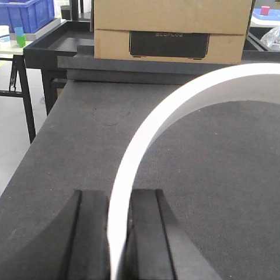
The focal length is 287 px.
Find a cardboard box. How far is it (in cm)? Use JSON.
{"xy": [172, 29], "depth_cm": 94.5}
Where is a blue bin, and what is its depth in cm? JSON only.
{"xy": [9, 13], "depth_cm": 167.3}
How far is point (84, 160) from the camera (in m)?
0.626
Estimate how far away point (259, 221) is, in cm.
48.3
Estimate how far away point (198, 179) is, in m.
0.574
